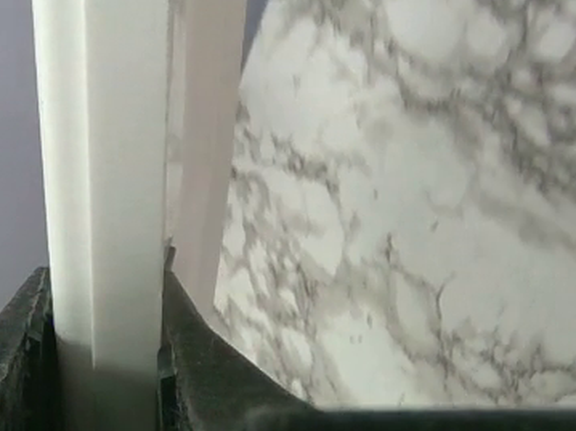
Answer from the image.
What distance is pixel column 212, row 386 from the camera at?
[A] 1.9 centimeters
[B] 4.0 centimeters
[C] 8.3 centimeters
[C] 8.3 centimeters
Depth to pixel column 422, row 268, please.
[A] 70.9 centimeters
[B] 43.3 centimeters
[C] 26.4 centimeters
[B] 43.3 centimeters
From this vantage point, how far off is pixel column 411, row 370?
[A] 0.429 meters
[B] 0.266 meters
[A] 0.429 meters
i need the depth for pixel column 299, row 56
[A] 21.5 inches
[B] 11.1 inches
[A] 21.5 inches
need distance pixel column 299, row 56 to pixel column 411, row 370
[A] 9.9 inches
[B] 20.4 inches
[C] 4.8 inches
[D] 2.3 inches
[A] 9.9 inches
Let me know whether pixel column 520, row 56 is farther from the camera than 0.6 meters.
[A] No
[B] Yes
[A] No
